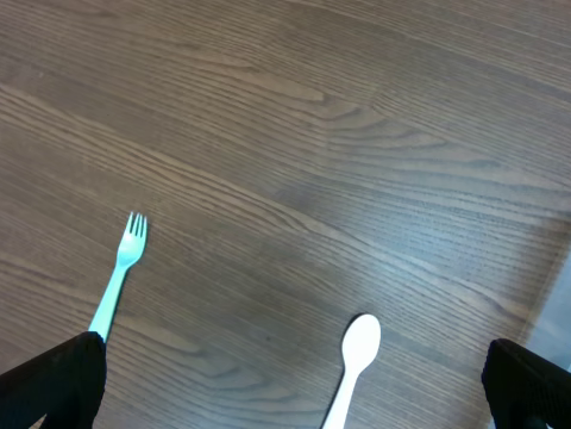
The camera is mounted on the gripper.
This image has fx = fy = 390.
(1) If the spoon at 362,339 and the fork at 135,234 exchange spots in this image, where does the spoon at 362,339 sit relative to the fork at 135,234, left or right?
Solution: Left
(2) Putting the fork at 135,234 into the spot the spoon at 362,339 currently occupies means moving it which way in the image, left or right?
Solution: Right
